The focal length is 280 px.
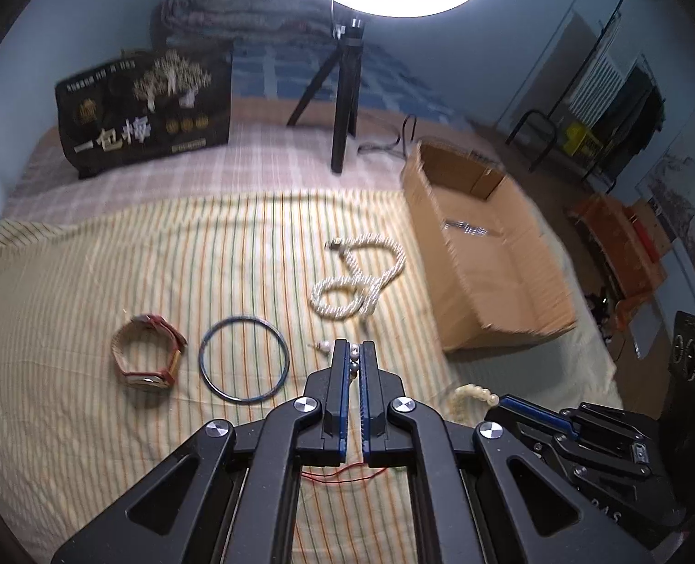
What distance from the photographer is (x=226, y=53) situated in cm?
22.0

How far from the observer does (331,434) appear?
0.07 metres

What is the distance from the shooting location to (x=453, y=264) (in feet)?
0.72

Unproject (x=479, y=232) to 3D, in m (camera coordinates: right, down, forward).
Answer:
(0.179, -0.067, 0.350)

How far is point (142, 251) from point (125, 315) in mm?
64

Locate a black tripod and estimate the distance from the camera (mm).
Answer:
(342, 102), 295 mm

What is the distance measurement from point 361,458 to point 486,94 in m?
2.16

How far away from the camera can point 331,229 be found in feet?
0.93

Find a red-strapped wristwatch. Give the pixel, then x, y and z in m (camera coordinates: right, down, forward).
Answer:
[148, 352], at (-0.154, 0.055, 0.174)

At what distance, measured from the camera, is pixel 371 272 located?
273mm

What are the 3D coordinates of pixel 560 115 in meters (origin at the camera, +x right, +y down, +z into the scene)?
(1.757, -1.371, 1.522)

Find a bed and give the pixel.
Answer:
(53, 428)

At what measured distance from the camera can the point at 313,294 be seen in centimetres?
23.9

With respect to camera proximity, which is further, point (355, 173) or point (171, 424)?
point (355, 173)

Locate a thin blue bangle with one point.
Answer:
[244,359]

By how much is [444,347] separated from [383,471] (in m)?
0.12

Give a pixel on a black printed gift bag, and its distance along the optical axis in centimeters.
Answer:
(144, 116), 22.5 centimeters

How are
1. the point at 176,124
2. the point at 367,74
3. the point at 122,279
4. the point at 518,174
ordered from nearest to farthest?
the point at 122,279 → the point at 176,124 → the point at 367,74 → the point at 518,174

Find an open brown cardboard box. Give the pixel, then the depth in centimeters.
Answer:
(511, 309), 29.0 centimeters

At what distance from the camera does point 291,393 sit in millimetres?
195

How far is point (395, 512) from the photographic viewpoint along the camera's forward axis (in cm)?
16.2

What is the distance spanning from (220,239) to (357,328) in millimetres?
149

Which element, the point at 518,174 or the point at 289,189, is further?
the point at 518,174
